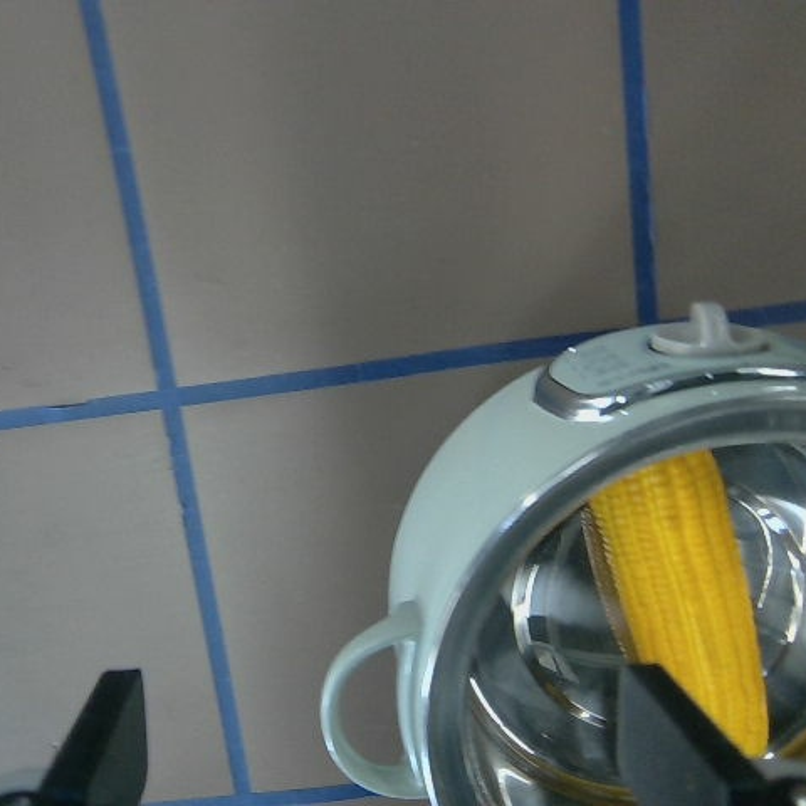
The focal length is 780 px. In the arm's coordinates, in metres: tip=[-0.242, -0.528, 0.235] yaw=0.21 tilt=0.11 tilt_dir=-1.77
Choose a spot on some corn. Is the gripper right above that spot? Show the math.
Corn: at (664, 549)
Spot straight below the gripper: (360, 422)
Gap right in the picture ≈ 0.117 m
Gap up in the picture ≈ -0.028 m
Picture right, in the arm's axes = (cos(yaw), sin(yaw)) = (cos(0.21), sin(0.21)) = (0.978, 0.208)
Picture up, in the arm's axes = (-sin(yaw), cos(yaw)) = (-0.208, 0.978)
Move = gap right × picture right + gap up × picture up = 0.117 × (0.978, 0.208) + (-0.028) × (-0.208, 0.978) = (0.120, -0.003) m
New position = tip + move = (-0.242, -0.528) + (0.120, -0.003) = (-0.122, -0.531) m
Distance to move = √(0.120² + (-0.003)²) = 0.120 m
Lined up (within 0.02 m)? 0.120 ≥ 0.02, so no
